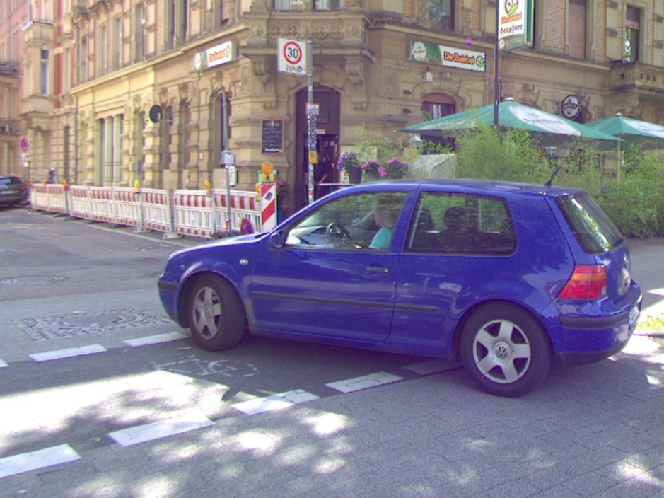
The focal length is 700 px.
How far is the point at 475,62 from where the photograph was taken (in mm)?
18708

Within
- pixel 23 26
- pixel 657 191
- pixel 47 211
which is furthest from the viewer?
pixel 23 26

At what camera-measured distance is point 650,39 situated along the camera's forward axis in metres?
23.4

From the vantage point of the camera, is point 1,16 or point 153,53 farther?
point 1,16

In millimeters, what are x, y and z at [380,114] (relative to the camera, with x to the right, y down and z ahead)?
(1227, -3248, 17474)

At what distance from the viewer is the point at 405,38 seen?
17.7 m

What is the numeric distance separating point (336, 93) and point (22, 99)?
2747 cm

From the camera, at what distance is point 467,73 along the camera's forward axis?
743 inches

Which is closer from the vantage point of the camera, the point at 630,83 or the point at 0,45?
the point at 630,83

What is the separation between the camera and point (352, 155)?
14.6m

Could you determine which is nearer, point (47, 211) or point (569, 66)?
point (569, 66)

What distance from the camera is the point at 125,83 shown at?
1088 inches

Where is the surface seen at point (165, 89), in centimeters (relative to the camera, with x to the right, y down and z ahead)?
(-542, -511, 2411)

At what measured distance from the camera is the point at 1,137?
47.3 metres

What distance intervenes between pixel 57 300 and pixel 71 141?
91.8ft

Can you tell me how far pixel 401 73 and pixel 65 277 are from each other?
976 cm

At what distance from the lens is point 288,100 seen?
18.1m

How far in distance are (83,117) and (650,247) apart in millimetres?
26859

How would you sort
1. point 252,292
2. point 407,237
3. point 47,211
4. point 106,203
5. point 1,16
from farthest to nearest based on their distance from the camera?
point 1,16 → point 47,211 → point 106,203 → point 252,292 → point 407,237

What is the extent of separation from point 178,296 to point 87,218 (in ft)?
58.4

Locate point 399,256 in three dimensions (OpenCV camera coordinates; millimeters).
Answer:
(495, 52, 5067)

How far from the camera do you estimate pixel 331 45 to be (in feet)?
53.7

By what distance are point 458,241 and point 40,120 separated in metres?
37.0
